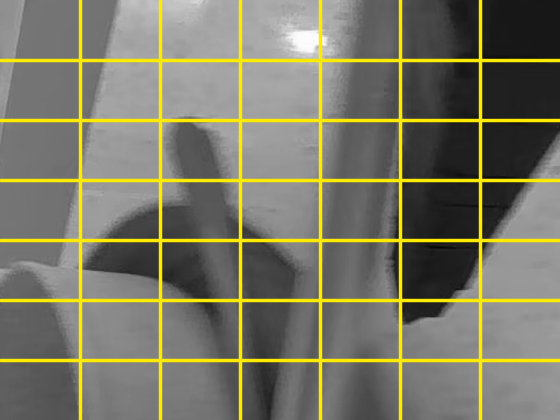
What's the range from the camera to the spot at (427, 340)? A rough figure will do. Around 16 centimetres.
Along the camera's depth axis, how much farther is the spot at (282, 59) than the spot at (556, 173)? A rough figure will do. 7 centimetres.
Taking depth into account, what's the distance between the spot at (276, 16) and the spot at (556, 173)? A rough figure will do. Best guess: 10 centimetres.
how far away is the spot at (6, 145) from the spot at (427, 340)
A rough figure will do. About 54 centimetres, straight-line.
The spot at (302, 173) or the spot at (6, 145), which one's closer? The spot at (302, 173), I think.
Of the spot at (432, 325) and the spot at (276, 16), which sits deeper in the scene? That would be the spot at (276, 16).
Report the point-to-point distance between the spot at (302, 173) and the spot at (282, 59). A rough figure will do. Approximately 3 centimetres.
